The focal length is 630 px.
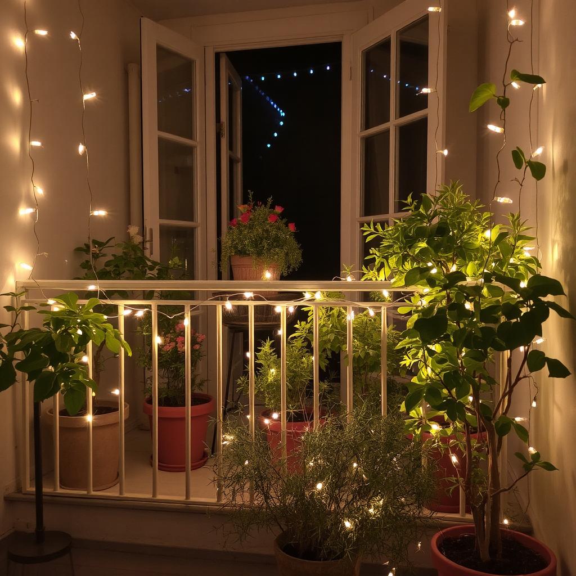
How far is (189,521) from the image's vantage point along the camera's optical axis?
251 centimetres

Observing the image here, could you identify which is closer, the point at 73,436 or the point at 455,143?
the point at 73,436

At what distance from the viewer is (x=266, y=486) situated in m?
2.05

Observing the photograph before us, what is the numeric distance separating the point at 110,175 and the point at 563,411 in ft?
8.93

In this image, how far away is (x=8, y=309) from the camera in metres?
2.44

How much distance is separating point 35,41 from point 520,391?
2.61 meters

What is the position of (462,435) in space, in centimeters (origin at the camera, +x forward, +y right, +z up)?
(217, 60, -51)

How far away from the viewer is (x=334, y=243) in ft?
17.8

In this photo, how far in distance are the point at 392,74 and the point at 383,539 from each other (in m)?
2.54

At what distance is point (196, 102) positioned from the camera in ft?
13.0

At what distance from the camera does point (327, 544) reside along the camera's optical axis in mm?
1830

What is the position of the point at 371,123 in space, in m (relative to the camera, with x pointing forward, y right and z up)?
(3.70, 0.49, 0.97)

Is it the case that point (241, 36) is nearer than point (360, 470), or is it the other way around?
point (360, 470)

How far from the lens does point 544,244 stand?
206 centimetres

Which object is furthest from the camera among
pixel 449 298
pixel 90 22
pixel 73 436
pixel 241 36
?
pixel 241 36

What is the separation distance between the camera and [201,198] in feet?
13.3

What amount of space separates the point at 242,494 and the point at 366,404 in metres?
0.50

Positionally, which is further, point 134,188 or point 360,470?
point 134,188

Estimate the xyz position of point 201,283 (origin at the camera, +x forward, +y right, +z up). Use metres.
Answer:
(2.42, -0.33, 0.02)

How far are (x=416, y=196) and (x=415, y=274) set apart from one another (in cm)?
180

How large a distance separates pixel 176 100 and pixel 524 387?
263 cm

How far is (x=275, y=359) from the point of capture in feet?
9.50

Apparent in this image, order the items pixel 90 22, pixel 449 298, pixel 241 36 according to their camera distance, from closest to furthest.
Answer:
pixel 449 298
pixel 90 22
pixel 241 36
